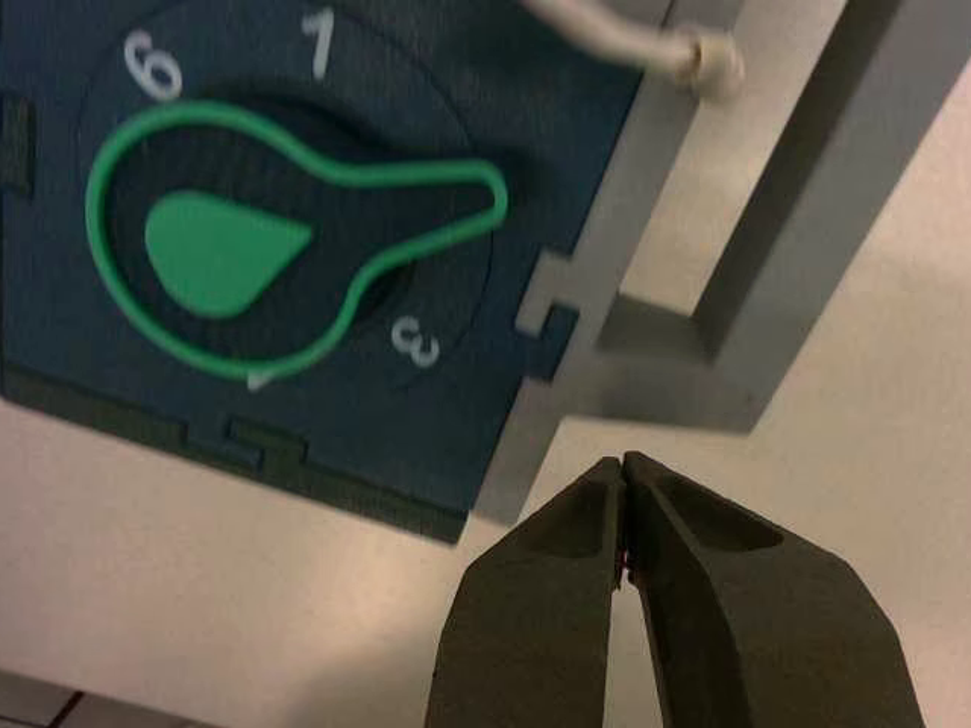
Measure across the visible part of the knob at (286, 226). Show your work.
Real span ≈ 4.4 cm
Edge pixels: (239, 378), (322, 111)
Span in the image = √((322 − 239)² + (378 − 111)²) = 280 px
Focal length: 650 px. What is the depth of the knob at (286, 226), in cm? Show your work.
Depth = focal length × real span / span in the image = 650 × 4.4 / 280 = 10.2 cm
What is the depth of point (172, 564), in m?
0.27
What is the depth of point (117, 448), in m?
0.24
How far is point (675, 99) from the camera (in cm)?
10.3
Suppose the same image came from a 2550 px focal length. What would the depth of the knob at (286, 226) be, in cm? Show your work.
Depth = focal length × real span / span in the image = 2550 × 4.4 / 280 = 40.1 cm
